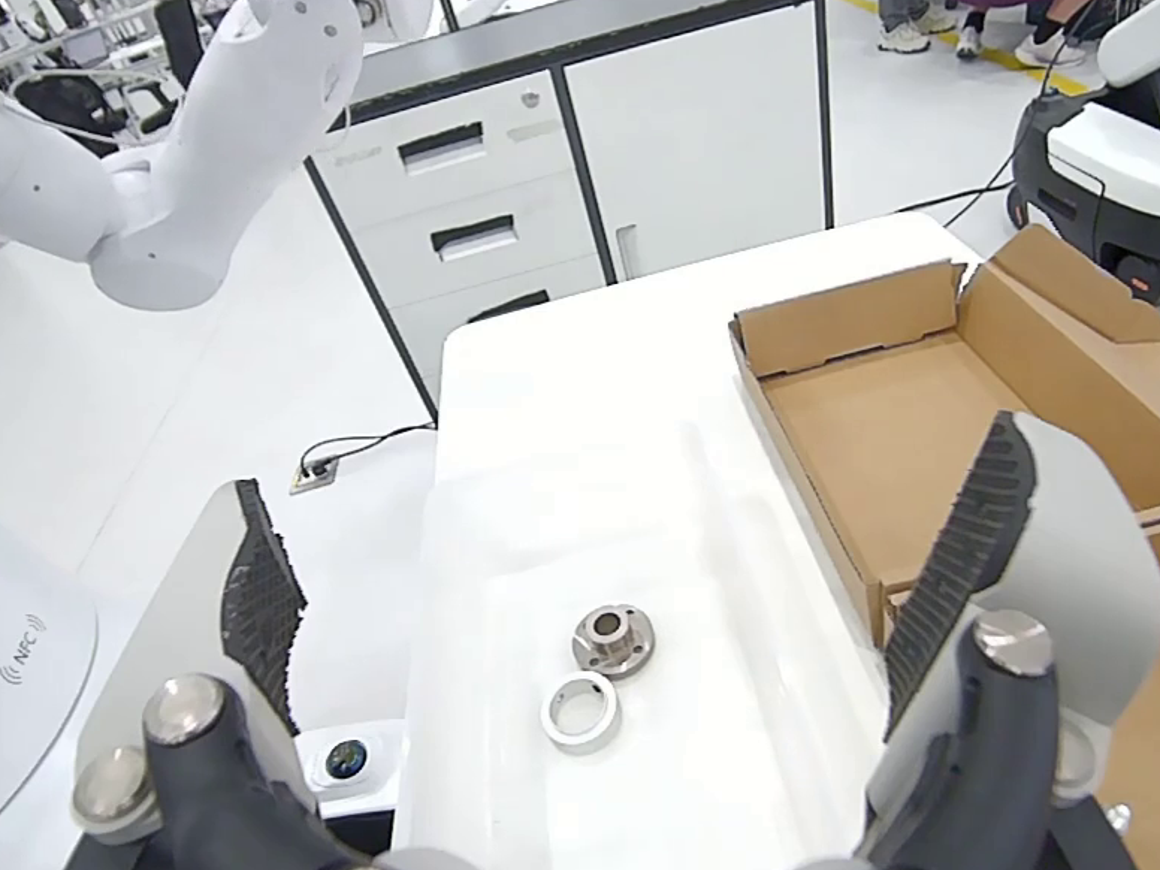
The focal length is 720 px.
> What's the grasp width for the hub at (610, 633)?
5.1 cm
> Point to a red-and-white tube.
No red-and-white tube in this image
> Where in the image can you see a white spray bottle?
Not in this picture
